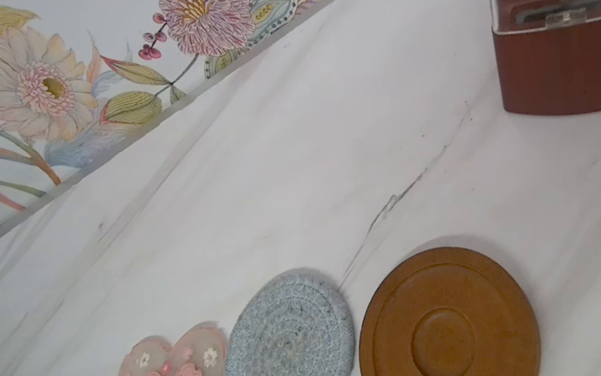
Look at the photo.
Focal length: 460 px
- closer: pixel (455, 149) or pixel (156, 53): pixel (455, 149)
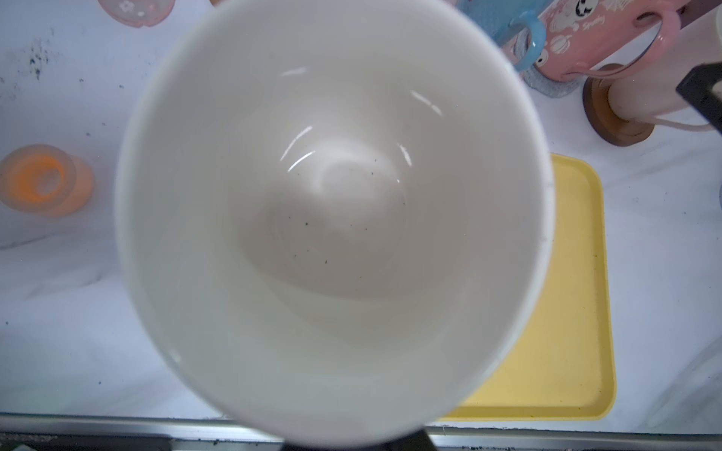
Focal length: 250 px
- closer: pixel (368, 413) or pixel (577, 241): pixel (368, 413)
